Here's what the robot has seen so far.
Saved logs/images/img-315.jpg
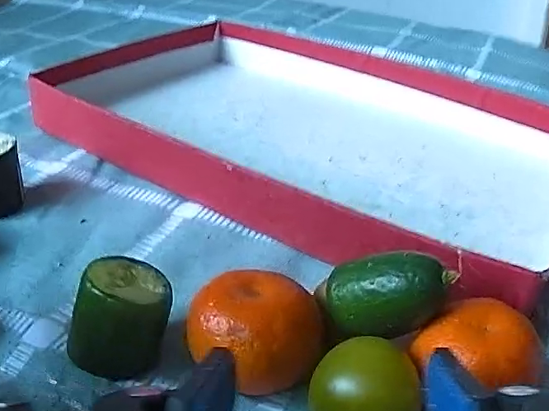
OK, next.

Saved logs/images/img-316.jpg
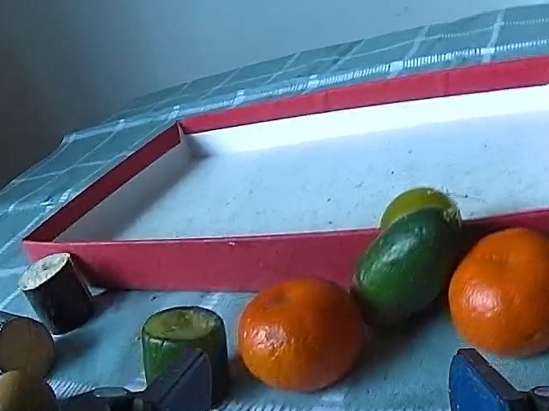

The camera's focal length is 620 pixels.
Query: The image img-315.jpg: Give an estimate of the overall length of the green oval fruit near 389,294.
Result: Roughly 4.4 centimeters.
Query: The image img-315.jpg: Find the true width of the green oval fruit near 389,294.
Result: Roughly 2.8 centimeters.
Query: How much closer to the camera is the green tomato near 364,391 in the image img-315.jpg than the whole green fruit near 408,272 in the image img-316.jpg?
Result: 3.5 centimeters.
